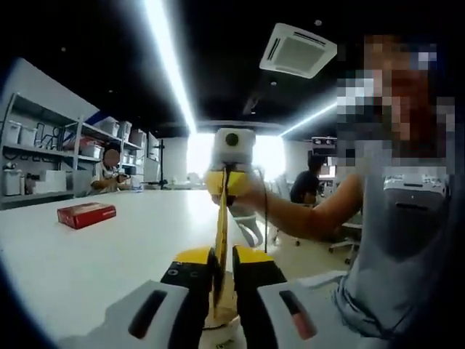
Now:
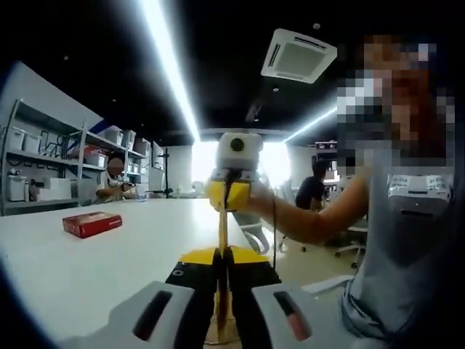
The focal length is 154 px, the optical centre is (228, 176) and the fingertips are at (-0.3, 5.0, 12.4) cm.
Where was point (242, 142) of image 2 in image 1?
[237, 137]
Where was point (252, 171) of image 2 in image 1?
[246, 164]
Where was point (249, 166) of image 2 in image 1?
[243, 160]
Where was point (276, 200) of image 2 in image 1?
[269, 194]
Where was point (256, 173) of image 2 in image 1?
[251, 166]
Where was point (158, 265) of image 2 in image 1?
[152, 259]
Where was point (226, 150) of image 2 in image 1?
[221, 144]
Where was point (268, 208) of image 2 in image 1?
[260, 201]
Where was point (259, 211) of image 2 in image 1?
[253, 204]
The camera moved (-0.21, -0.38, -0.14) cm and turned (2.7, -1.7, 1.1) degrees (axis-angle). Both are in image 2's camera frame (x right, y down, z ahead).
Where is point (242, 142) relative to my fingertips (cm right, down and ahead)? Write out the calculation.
Same point in image 1: (237, 137)
Lens distortion: small
Corrected for the turn = (237, 137) rotated by (-2.7, 1.7, -1.1) degrees = (241, 144)
Parallax in y = 144 - 142 = 2 px, too small to triangulate
Depth by eye ~ 25.4 cm
Right of the camera = (x - centre x) * depth / focal length = (242 - 228) * 25.4 / 154 = 2.3 cm
Down from the camera = (y - centre y) * depth / focal length = (142 - 176) * 25.4 / 154 = -5.6 cm
Offset = (right, down, depth) - fingertips = (2.3, -5.6, 25.4) - (-0.3, 5.0, 12.4) = (2.6, -10.6, 13.0) cm
Would the fingertips close on that exact spot? no
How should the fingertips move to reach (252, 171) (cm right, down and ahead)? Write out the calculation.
Same point in image 1: (246, 164)
Lens distortion: small
Corrected for the turn = (246, 164) rotated by (-2.7, 1.7, -1.1) degrees = (250, 171)
Parallax in x = 250 - 252 = -2 px, too small to triangulate
Depth by eye ~ 25.5 cm
Right of the camera = (x - centre x) * depth / focal length = (252 - 228) * 25.5 / 154 = 4.0 cm
Down from the camera = (y - centre y) * depth / focal length = (171 - 176) * 25.5 / 154 = -0.8 cm
Offset = (right, down, depth) - fingertips = (4.0, -0.8, 25.5) - (-0.3, 5.0, 12.4) = (4.3, -5.8, 13.1) cm
Would the fingertips close on that exact spot? no
